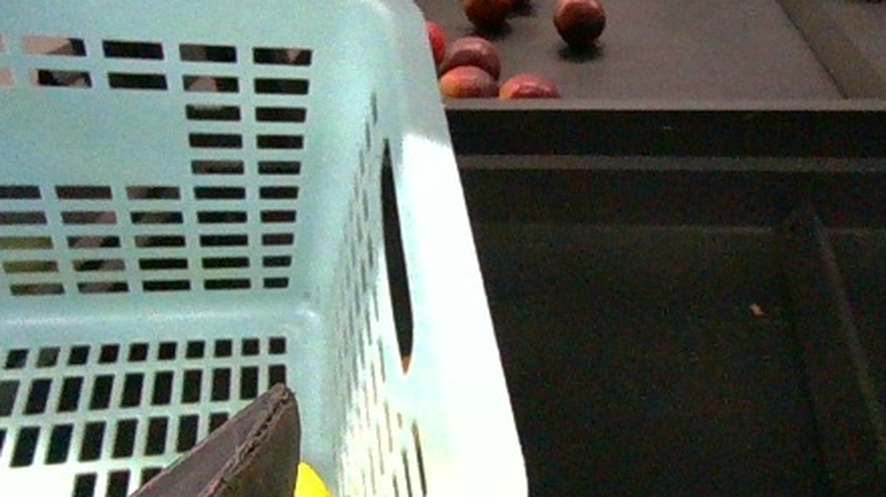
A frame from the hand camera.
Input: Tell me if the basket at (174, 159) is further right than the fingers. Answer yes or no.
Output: no
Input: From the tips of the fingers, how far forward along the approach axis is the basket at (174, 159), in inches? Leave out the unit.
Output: 10.2
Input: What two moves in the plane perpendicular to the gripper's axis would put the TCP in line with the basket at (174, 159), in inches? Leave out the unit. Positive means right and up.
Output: [-7.4, -3.2]
